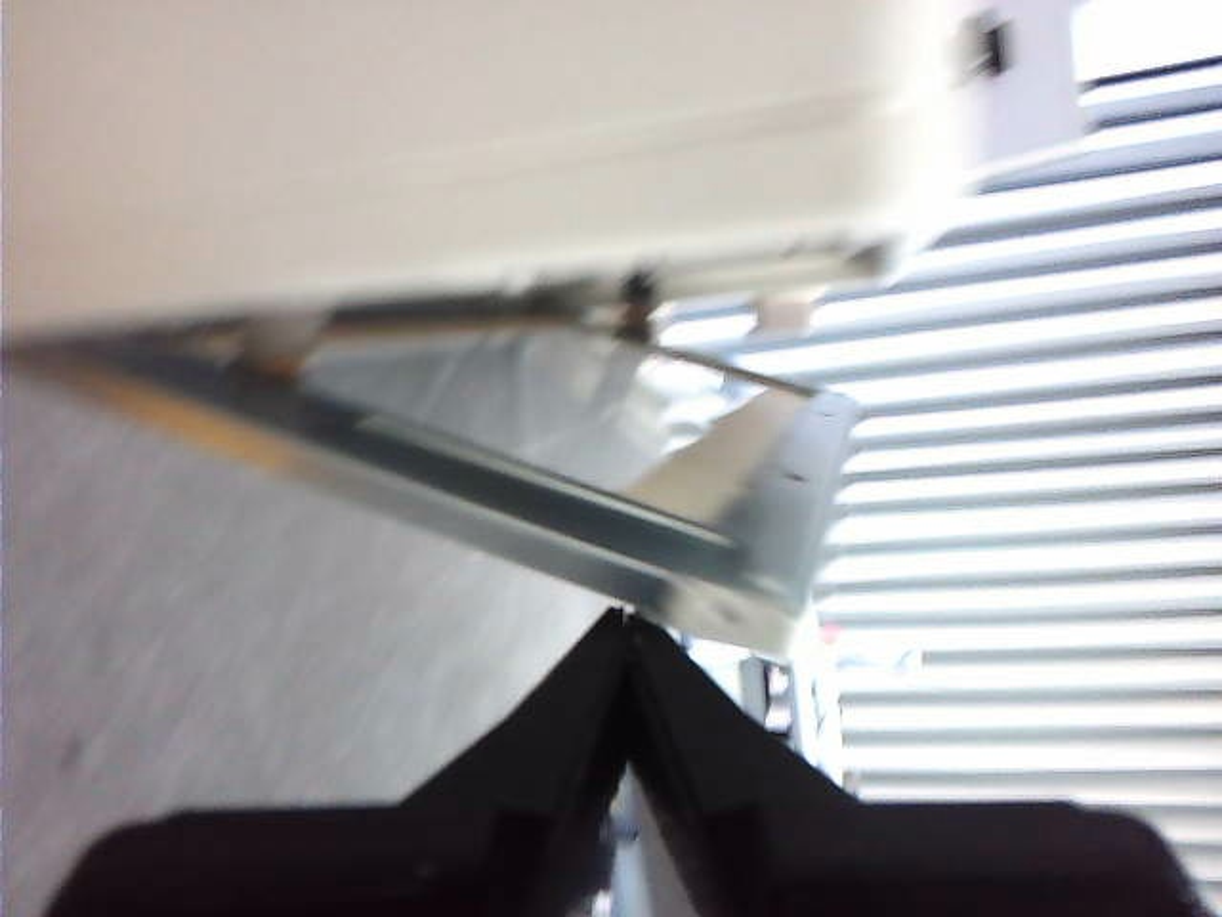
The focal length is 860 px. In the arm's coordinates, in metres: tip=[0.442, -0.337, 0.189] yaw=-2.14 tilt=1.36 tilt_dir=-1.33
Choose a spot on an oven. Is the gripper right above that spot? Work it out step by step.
Oven: at (442, 134)
Going straight down, the gripper lands: left of the image
Offset right in the image ~ -0.047 m (as if seen from straight overhead; perspective puts the point's pixel right of the landing spot)
Offset up in the image ~ 0.058 m
Image right, in the arm's axes = (cos(yaw), sin(yaw)) = (cos(-2.14), sin(-2.14)) = (-0.539, -0.842)
Image up, in the arm's axes = (-sin(yaw), cos(yaw)) = (0.842, -0.539)
Move = offset right * image right + offset up * image up = -0.047 * (-0.539, -0.842) + 0.058 * (0.842, -0.539) = (0.074, 0.008) m
Goal = tip + move = (0.442, -0.337) + (0.074, 0.008) = (0.516, -0.329) m
Length of the move = sqrt(0.074**2 + 0.008**2) = 0.074 m
Lined up (within 0.02 m)? 0.074 >= 0.02, so no
